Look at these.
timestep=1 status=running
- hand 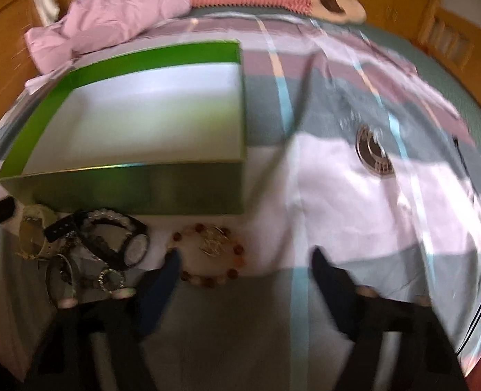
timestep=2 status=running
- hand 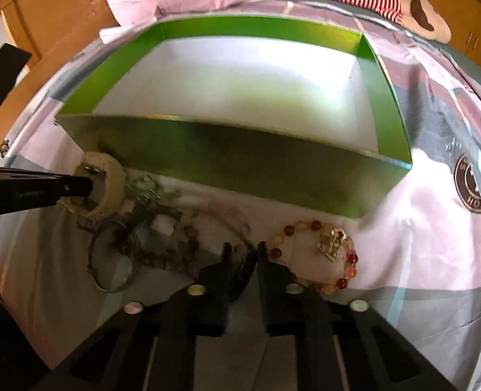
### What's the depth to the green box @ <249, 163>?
4.8 inches

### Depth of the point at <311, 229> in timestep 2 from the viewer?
5.7 inches

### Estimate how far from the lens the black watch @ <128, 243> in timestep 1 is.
5.4 inches

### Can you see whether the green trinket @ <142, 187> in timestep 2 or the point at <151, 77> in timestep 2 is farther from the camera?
the point at <151, 77> in timestep 2

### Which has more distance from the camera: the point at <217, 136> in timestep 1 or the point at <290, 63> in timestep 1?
the point at <290, 63> in timestep 1

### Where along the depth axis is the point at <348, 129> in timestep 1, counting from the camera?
9.0 inches

